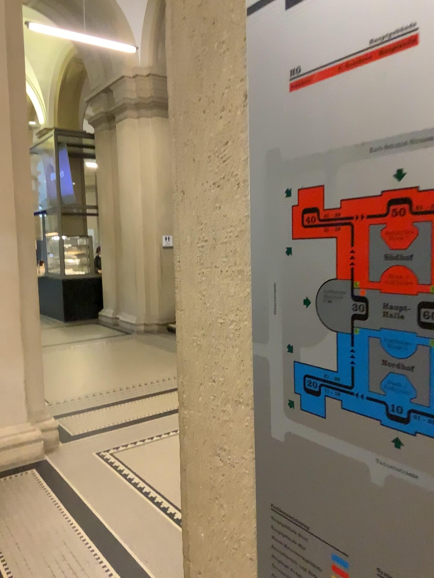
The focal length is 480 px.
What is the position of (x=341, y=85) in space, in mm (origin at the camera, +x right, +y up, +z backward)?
(121, 191, -467)

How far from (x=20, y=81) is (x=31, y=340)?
78.4 inches

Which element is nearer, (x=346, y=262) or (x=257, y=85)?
(x=346, y=262)

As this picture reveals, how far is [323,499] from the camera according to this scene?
1.73ft

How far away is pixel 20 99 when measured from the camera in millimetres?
3650

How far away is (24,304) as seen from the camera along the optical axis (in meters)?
3.70

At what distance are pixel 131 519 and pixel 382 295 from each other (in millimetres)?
2841

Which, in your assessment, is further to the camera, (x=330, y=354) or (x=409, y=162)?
(x=330, y=354)

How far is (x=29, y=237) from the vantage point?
3711 mm

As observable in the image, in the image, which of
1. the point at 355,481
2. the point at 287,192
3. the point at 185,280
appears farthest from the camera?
the point at 185,280

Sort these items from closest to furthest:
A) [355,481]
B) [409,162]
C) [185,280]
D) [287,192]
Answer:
[409,162] → [355,481] → [287,192] → [185,280]

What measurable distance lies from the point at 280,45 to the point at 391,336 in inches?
13.1

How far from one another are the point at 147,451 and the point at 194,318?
329 centimetres

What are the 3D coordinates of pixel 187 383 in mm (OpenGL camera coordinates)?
(-44, -157, -747)

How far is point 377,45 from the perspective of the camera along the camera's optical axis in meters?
0.43

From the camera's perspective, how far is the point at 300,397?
542mm

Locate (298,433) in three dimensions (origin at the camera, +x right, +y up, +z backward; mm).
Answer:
(93, -171, -547)

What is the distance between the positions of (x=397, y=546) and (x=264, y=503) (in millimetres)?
194

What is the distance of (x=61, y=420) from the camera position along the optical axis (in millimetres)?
4363

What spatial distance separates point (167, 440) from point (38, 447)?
991 mm

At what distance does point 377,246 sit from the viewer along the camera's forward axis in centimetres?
45

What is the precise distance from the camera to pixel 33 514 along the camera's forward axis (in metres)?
2.91

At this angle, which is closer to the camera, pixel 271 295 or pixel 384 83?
pixel 384 83
